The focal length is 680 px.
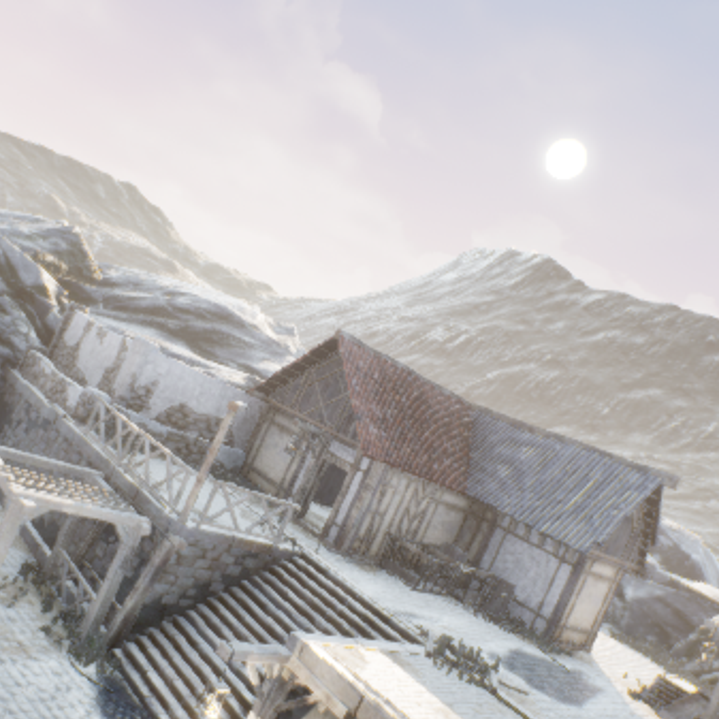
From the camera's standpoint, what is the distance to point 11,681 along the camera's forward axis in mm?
11934

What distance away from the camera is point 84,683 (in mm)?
13013

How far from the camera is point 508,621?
67.1 ft

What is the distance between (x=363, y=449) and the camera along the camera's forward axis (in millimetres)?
19108

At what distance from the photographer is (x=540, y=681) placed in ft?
53.2

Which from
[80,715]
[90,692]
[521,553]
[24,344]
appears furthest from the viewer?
[24,344]

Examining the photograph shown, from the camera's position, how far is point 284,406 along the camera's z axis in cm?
2273

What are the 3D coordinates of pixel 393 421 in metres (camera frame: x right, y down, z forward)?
(0.95, 1.99, 21.27)

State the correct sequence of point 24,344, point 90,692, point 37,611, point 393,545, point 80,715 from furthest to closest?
point 24,344
point 393,545
point 37,611
point 90,692
point 80,715

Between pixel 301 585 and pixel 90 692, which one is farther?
pixel 301 585

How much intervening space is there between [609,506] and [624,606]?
12596 mm

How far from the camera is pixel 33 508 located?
12512 mm

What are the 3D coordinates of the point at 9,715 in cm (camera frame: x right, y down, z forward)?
(-605, 617, 1101)

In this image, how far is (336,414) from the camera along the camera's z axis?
2118 centimetres

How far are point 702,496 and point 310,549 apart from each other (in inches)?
2929

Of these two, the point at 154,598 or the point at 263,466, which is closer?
the point at 154,598

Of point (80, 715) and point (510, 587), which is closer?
point (80, 715)

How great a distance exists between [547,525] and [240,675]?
35.3ft

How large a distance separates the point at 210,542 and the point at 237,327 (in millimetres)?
23765

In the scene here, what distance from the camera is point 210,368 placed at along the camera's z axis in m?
28.8

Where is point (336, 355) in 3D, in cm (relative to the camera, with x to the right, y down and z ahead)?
(-87, -6, 2210)

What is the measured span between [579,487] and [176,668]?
13562mm

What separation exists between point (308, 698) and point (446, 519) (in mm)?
12246
